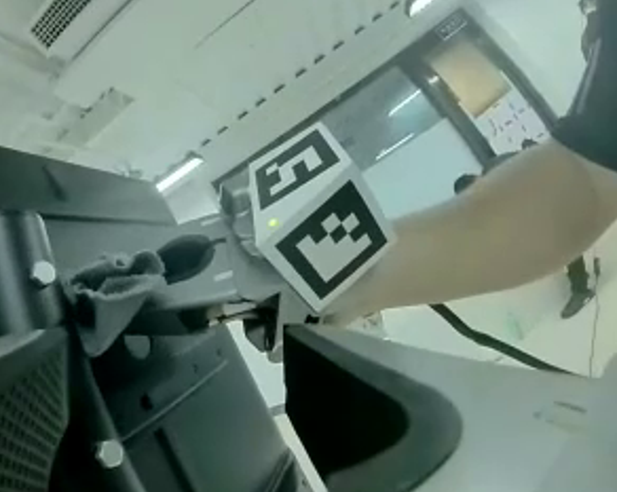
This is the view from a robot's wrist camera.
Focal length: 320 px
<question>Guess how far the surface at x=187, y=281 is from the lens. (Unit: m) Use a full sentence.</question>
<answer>The distance from the camera to the surface at x=187, y=281 comes out to 0.191 metres.</answer>
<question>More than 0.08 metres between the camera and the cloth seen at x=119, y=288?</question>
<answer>yes</answer>
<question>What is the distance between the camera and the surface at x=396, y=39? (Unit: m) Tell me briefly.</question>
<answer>The surface at x=396, y=39 sits 3.192 metres from the camera.</answer>
